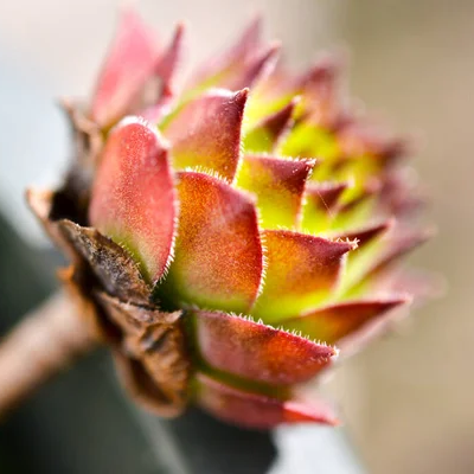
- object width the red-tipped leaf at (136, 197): 0.006m
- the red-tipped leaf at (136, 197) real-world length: 0.011m
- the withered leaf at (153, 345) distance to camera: 0.088m
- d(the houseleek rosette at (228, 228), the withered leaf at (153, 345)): 0.012m
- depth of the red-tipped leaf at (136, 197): 0.084m
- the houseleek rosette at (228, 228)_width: 0.034m
